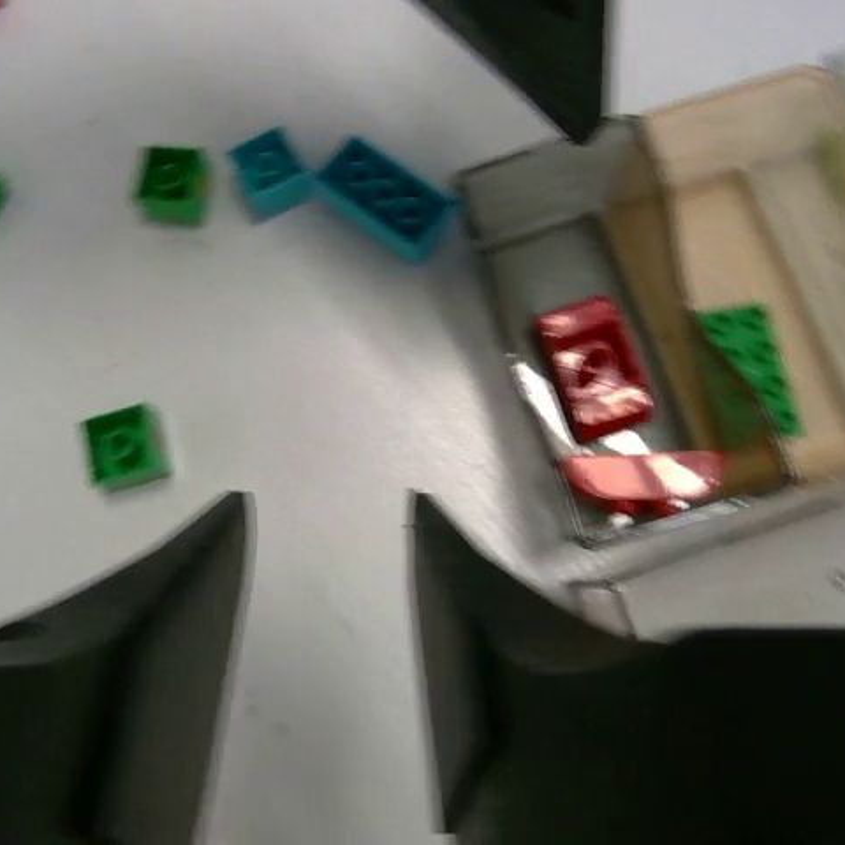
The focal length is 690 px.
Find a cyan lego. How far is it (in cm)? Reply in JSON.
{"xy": [375, 192], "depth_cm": 33.4}
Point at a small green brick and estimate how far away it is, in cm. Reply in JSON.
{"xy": [120, 439], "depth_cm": 31.9}
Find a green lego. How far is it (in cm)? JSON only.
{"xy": [171, 194], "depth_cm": 34.4}
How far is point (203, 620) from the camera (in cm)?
10.2
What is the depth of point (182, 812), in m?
0.09
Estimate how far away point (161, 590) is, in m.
0.09
